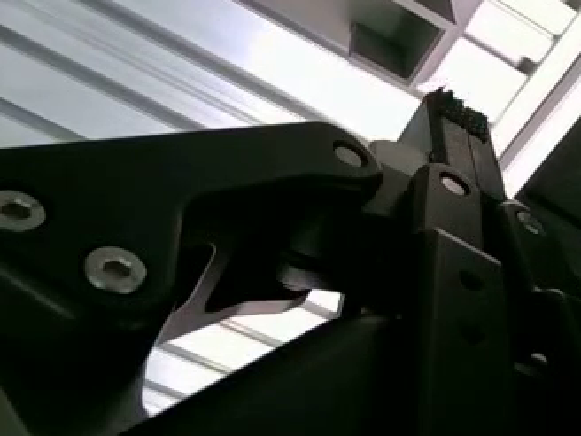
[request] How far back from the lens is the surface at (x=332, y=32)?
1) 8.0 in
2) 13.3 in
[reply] 2
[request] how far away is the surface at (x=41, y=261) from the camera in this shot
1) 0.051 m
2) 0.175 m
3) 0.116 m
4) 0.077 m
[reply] 4
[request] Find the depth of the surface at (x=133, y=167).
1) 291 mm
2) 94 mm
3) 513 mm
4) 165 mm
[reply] 2
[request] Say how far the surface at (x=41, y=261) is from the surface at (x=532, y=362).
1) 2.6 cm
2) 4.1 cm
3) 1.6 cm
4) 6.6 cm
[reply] 4
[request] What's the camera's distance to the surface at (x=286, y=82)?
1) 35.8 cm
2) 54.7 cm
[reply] 1
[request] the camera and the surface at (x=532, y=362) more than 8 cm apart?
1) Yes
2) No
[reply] 1
